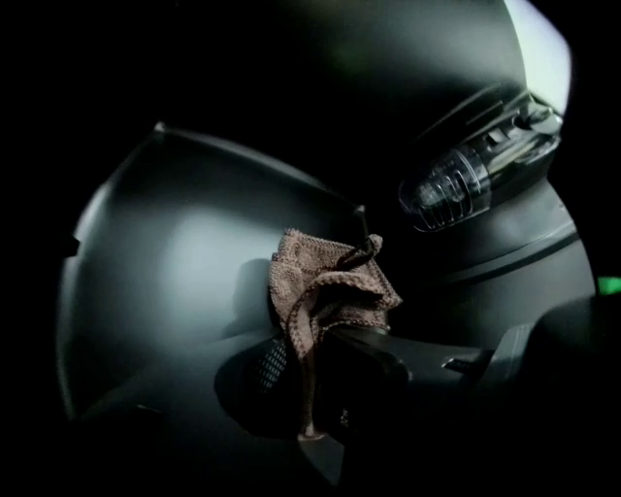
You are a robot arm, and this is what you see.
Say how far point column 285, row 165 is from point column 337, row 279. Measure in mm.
134 mm.
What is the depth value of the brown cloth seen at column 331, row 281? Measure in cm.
8.9 cm.
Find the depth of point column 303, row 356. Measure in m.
0.081 m.
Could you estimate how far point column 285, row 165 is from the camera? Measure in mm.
150 mm.
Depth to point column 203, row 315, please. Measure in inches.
3.0 in.
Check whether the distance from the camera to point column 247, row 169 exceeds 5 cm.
Yes.
